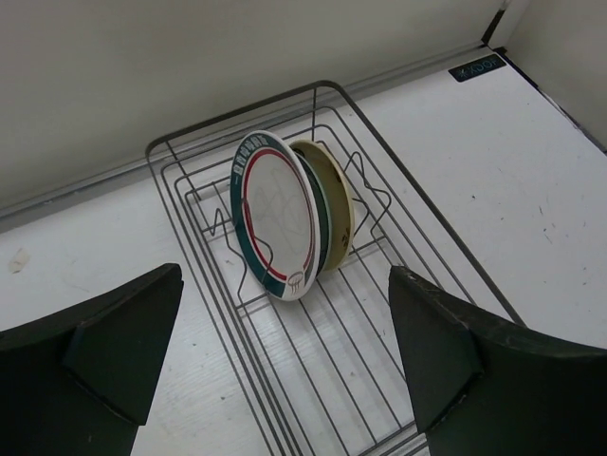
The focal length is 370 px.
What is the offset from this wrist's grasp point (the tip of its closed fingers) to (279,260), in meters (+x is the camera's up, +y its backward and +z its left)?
(-0.016, -0.266, 0.014)

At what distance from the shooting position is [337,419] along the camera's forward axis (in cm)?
39.6

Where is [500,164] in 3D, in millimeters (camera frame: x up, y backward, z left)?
(101, -558, -308)

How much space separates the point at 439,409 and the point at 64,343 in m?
0.090

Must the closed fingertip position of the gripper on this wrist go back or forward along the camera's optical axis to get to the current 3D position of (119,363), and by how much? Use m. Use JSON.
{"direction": "back", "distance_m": 0.050}

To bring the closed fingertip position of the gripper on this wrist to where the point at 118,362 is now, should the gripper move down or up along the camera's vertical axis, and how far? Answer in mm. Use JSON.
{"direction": "down", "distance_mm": 18}

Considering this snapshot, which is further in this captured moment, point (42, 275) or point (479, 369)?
point (42, 275)

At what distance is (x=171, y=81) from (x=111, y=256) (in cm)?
23.2

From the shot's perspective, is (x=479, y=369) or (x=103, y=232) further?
(x=103, y=232)

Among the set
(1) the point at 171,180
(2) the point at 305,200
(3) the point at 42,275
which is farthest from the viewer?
(1) the point at 171,180

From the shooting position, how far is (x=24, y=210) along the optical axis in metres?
0.495

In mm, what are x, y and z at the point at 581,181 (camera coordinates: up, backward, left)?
(74, -549, -426)

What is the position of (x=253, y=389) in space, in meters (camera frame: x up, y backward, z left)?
(-0.172, -0.404, 0.046)

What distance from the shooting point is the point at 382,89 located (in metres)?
0.617

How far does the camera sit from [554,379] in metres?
0.053

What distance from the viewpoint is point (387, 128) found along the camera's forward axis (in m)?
0.580

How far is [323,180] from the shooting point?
389 mm

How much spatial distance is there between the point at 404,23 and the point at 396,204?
0.285m

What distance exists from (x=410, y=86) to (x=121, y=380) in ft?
2.102

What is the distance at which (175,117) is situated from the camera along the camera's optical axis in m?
0.511

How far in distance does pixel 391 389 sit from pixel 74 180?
49.4 centimetres

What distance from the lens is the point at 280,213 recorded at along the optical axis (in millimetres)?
393

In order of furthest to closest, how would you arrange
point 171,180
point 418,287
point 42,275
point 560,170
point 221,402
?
1. point 560,170
2. point 171,180
3. point 42,275
4. point 221,402
5. point 418,287

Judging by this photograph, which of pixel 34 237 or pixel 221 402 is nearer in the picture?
pixel 221 402

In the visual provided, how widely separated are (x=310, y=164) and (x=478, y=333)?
0.342m

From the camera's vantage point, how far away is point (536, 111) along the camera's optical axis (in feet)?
2.002

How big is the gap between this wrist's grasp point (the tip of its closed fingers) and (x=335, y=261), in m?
0.251
